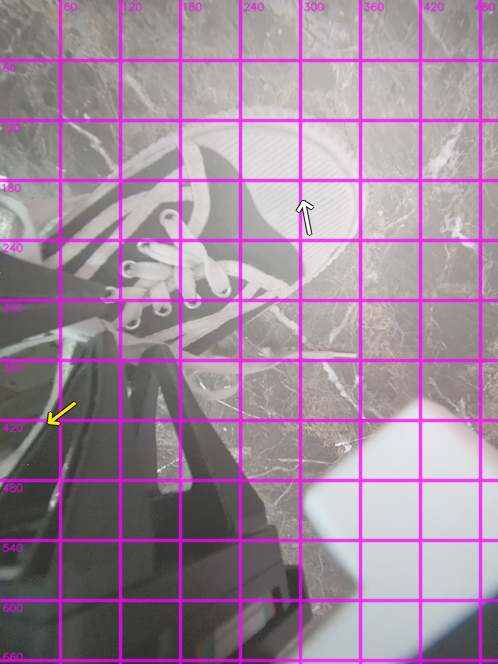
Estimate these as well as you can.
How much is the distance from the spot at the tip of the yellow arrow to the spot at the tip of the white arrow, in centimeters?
12.8 cm
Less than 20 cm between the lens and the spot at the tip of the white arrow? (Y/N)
Y
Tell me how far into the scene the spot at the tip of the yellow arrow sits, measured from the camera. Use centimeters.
10.6 cm
